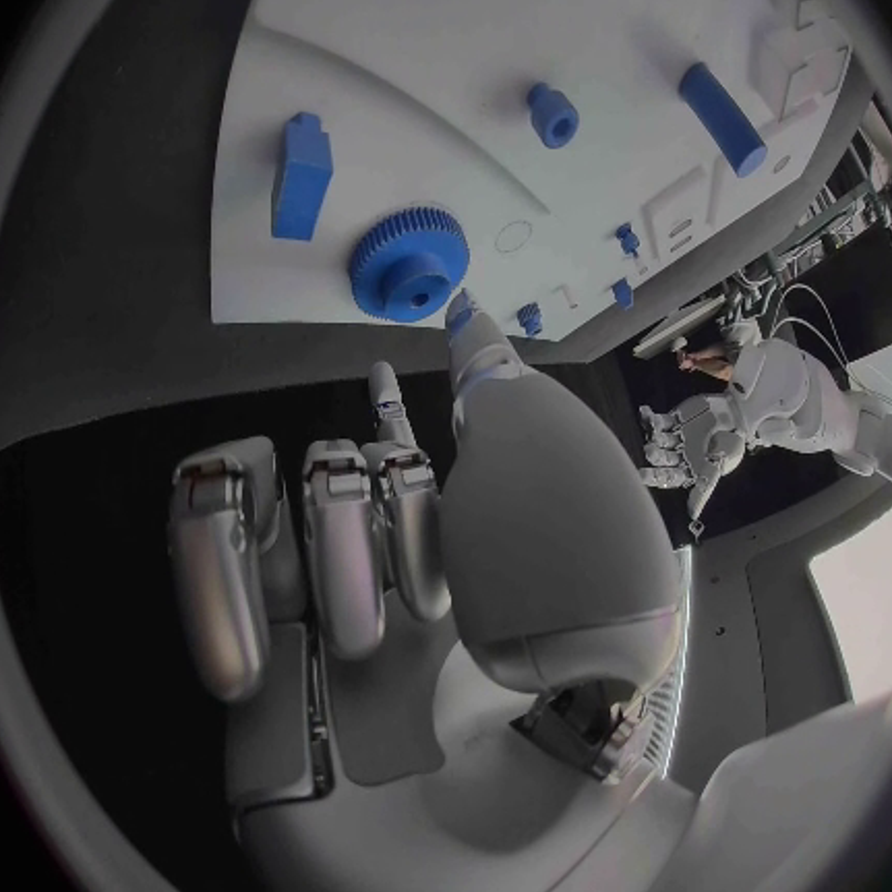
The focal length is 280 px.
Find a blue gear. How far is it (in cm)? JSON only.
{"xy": [410, 263], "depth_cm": 11.4}
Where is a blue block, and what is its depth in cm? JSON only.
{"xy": [303, 176], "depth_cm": 5.2}
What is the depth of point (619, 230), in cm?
16.8
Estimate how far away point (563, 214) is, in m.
0.131
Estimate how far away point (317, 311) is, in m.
0.134
